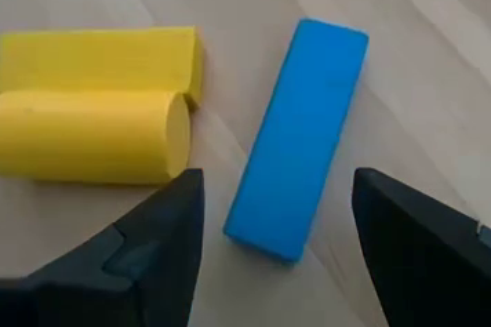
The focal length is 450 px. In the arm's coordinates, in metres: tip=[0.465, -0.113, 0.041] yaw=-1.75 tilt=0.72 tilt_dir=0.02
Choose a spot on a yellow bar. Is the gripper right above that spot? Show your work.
Yellow bar: at (91, 137)
Going straight down, the gripper lands at: (287, 211)
Gap right in the picture ≈ -0.057 m
Gap up in the picture ≈ 0.020 m
Picture right, in the arm's axes = (cos(yaw), sin(yaw)) = (cos(-1.75), sin(-1.75)) = (-0.178, -0.984)
Picture up, in the arm's axes = (-sin(yaw), cos(yaw)) = (0.984, -0.178)
Move = gap right · picture right + gap up · picture up = -0.057 · (-0.178, -0.984) + 0.020 · (0.984, -0.178) = (0.030, 0.053) m
New position = tip + move = (0.465, -0.113) + (0.030, 0.053) = (0.495, -0.060) m
Distance to move = √(0.030² + 0.053²) = 0.061 m
Lined up (within 0.02 m)? 0.061 ≥ 0.02, so no
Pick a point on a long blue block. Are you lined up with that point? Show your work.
Long blue block: at (297, 140)
Going straight down, the gripper lands at: (287, 211)
Gap right in the picture ≈ 0.004 m
Gap up in the picture ≈ 0.021 m
Picture right, in the arm's axes = (cos(yaw), sin(yaw)) = (cos(-1.75), sin(-1.75)) = (-0.178, -0.984)
Picture up, in the arm's axes = (-sin(yaw), cos(yaw)) = (0.984, -0.178)
Move = gap right · picture right + gap up · picture up = 0.004 · (-0.178, -0.984) + 0.021 · (0.984, -0.178) = (0.020, -0.008) m
New position = tip + move = (0.465, -0.113) + (0.020, -0.008) = (0.485, -0.121) m
Distance to move = √(0.020² + (-0.008)²) = 0.022 m
Lined up (within 0.02 m)? 0.022 ≥ 0.02, so no
